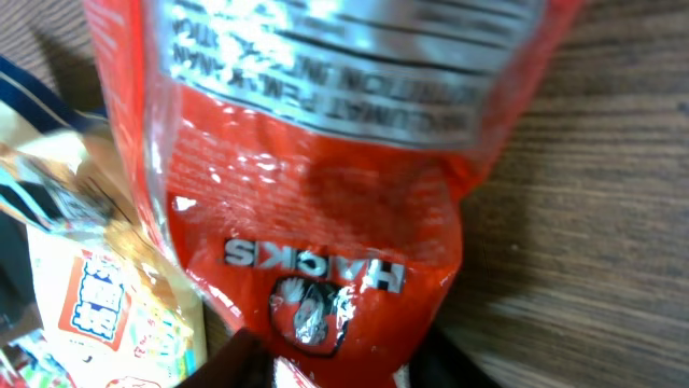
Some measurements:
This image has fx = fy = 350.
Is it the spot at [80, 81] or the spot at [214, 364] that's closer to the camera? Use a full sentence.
Of the spot at [80, 81] and the spot at [214, 364], the lower depth value goes to the spot at [214, 364].
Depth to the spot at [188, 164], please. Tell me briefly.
The spot at [188, 164] is at a depth of 2.5 in.
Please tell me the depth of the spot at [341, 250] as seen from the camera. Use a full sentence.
Relative to the camera, the spot at [341, 250] sits at a depth of 2.6 in.
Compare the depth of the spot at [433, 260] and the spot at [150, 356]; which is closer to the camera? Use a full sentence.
Depth-wise, of the spot at [433, 260] and the spot at [150, 356], the nearer is the spot at [433, 260].
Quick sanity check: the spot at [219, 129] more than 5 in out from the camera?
no
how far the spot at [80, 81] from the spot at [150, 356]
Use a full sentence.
distance from the spot at [80, 81] to the spot at [150, 356] is roughly 5.4 in
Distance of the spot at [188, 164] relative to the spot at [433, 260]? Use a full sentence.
The distance of the spot at [433, 260] from the spot at [188, 164] is about 1.9 in.
